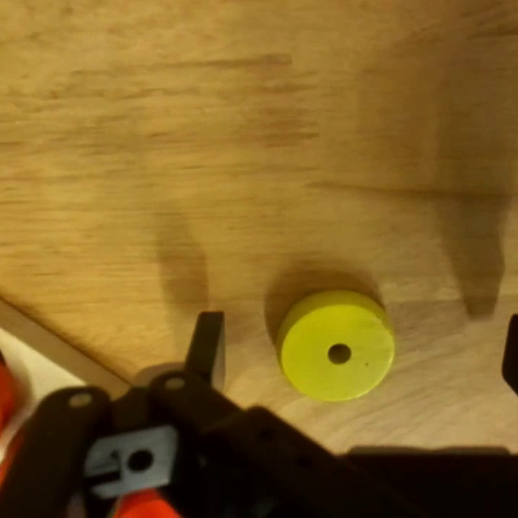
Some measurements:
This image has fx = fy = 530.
Operator: For a two-finger grasp, how wide is the round yellow block? Tell me briefly.
Robot: About 3.5 cm across.
Operator: Give me the range from the camera to the round yellow block. Answer in a sentence.
Robot: Its depth is about 16.2 cm.
